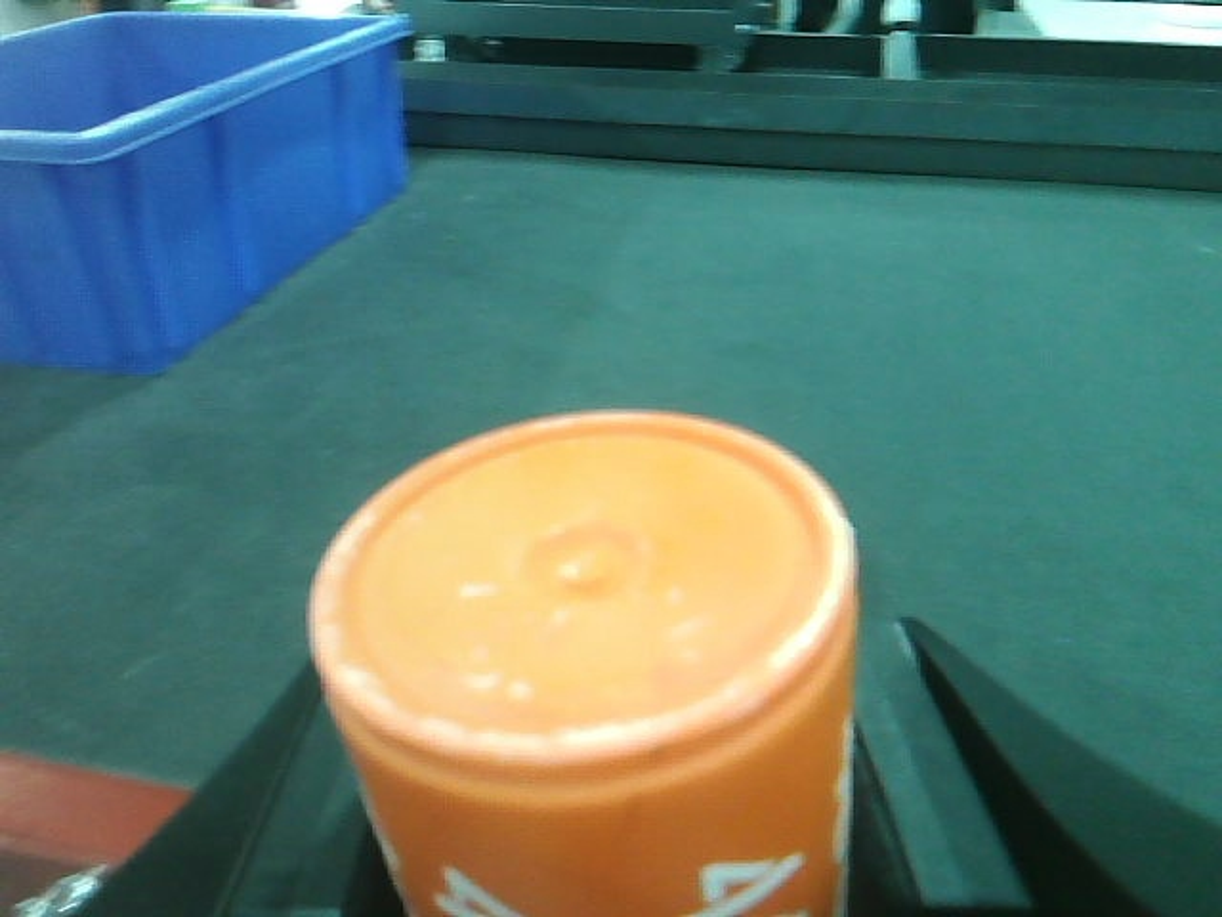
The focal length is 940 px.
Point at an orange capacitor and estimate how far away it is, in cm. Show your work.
Location: (589, 629)
Edge pixels: (317, 664), (854, 664)
Apparent size = 854 - 317 = 537 px
True size: about 4.3 cm
Depth = focal length * true size / apparent size = 940 * 4.3 / 537 = 7.5 cm
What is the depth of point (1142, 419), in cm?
62.6
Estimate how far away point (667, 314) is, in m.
0.77
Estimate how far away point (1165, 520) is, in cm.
53.3
